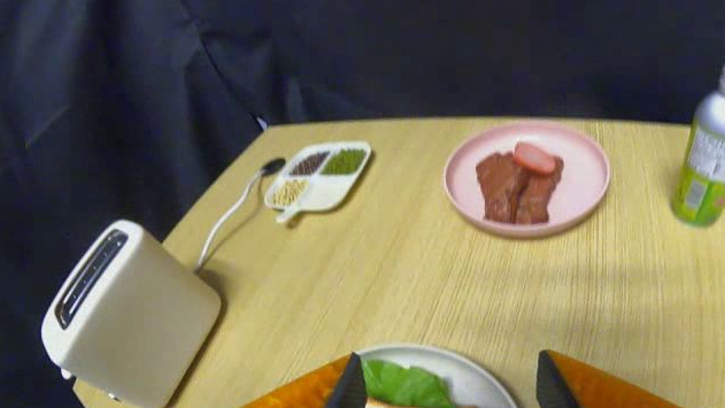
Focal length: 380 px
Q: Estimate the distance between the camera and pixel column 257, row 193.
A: Roughly 0.661 m from the viewpoint.
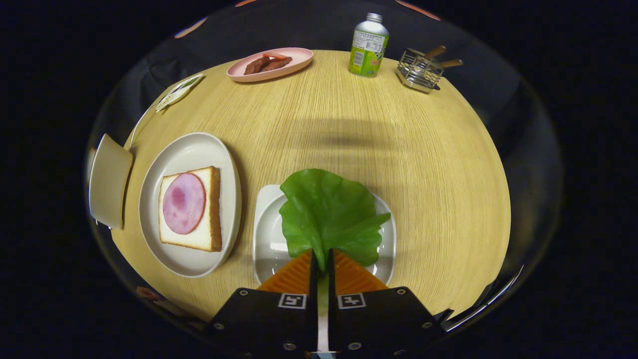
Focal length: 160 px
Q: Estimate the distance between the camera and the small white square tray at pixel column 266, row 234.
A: Roughly 0.157 m from the viewpoint.
